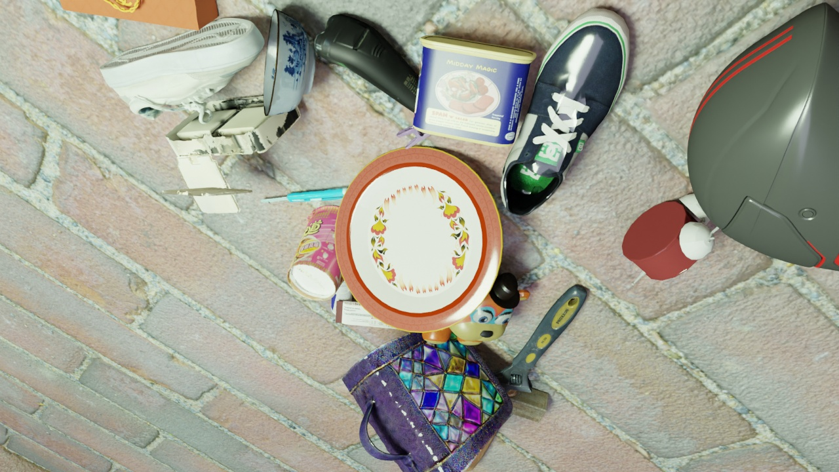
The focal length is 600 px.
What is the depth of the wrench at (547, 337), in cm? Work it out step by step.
Edge pixels: (574, 285), (511, 389)
Actual size across the view ≈ 18.3 cm
Apparent size = sqrt((574 - 511)^2 + (389 - 285)^2) = 122 px
Depth = focal length * actual size / apparent size = 600 * 18.3 / 122 = 90.0 cm
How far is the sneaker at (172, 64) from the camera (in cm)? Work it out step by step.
Edge pixels: (110, 88), (262, 35)
Actual size across the view ≈ 18.9 cm
Apparent size = sqrt((262 - 110)^2 + (88 - 35)^2) = 161 px
Depth = focal length * actual size / apparent size = 600 * 18.9 / 161 = 70.4 cm
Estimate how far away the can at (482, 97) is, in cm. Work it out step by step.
Edge pixels: (418, 82), (522, 100)
Actual size across the view ≈ 11.0 cm
Apparent size = sqrt((522 - 418)^2 + (100 - 82)^2) = 106 px
Depth = focal length * actual size / apparent size = 600 * 11.0 / 106 = 62.3 cm
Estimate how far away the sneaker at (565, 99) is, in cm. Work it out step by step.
Edge pixels: (613, 11), (513, 214)
Actual size across the view ≈ 23.5 cm
Apparent size = sqrt((613 - 513)^2 + (214 - 11)^2) = 226 px
Depth = focal length * actual size / apparent size = 600 * 23.5 / 226 = 62.4 cm
